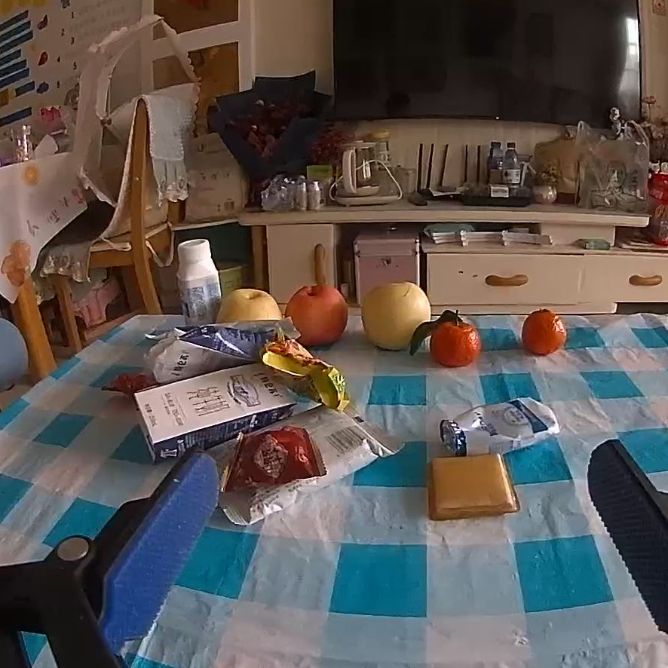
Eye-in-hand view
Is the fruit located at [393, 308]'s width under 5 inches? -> yes
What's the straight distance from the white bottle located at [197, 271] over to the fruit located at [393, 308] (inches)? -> 9.3 inches
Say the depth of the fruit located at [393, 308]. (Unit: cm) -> 51.8 centimeters
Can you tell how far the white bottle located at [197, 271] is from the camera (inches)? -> 19.8 inches
